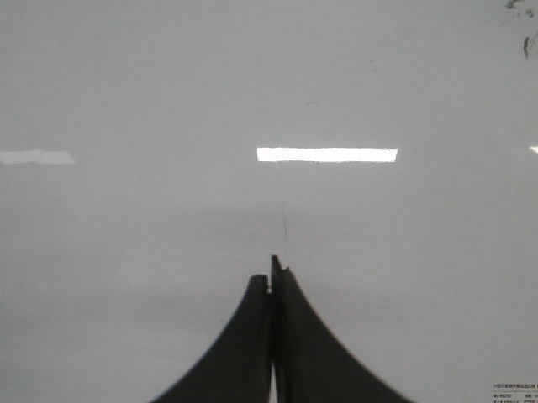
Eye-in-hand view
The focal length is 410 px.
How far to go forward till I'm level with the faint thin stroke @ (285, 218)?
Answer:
0.191 metres
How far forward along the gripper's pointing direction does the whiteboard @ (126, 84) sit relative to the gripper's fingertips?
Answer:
0.232 metres
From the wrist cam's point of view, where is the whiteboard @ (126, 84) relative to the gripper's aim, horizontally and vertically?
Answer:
left: 0.113 metres, then up: 0.036 metres
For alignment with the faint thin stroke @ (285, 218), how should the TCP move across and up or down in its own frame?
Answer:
right: 0.010 metres, then down: 0.059 metres
